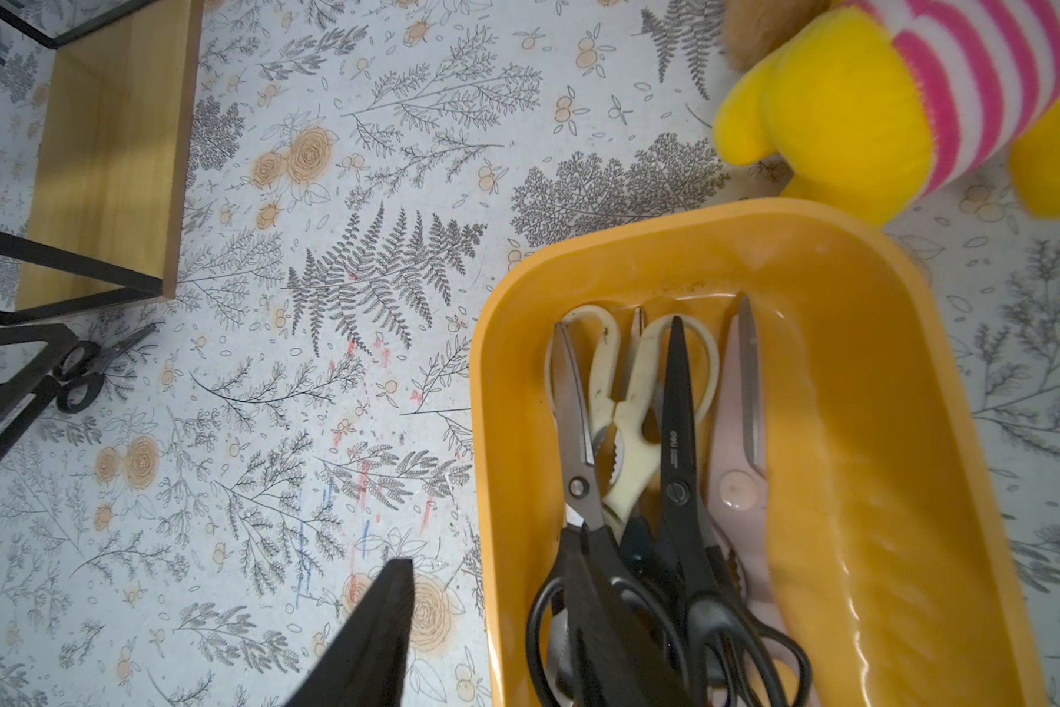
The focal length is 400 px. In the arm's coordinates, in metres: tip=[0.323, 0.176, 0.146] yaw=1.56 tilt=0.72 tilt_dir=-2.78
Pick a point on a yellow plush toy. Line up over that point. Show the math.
Yellow plush toy: pixel (901, 86)
Where the gripper would land: (561, 504)
Offset right in the image ~ 0.126 m
Offset up in the image ~ 0.138 m
Image right, in the arm's axes = (cos(yaw), sin(yaw)) = (cos(1.56), sin(1.56)) = (0.011, 1.000)
Image up, in the arm's axes = (-sin(yaw), cos(yaw)) = (-1.000, 0.011)
Move = offset right * image right + offset up * image up = 0.126 * (0.011, 1.000) + 0.138 * (-1.000, 0.011) = (-0.137, 0.128) m
New position = tip + move = (0.323, 0.176) + (-0.137, 0.128) = (0.186, 0.304) m
Length of the move = sqrt((-0.137)**2 + 0.128**2) = 0.187 m
Lined up before the move (within 0.02 m)? 0.187 >= 0.02, so no
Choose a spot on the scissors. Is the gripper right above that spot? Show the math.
Scissors: pixel (80, 372)
Where the gripper would land: (561, 504)
Offset right in the image ~ -0.420 m
Offset up in the image ~ 0.081 m
Image right, in the arm's axes = (cos(yaw), sin(yaw)) = (cos(1.56), sin(1.56)) = (0.011, 1.000)
Image up, in the arm's axes = (-sin(yaw), cos(yaw)) = (-1.000, 0.011)
Move = offset right * image right + offset up * image up = -0.420 * (0.011, 1.000) + 0.081 * (-1.000, 0.011) = (-0.086, -0.419) m
New position = tip + move = (0.323, 0.176) + (-0.086, -0.419) = (0.237, -0.243) m
Length of the move = sqrt((-0.086)**2 + (-0.419)**2) = 0.428 m
Lined up (within 0.02 m)? 0.428 >= 0.02, so no
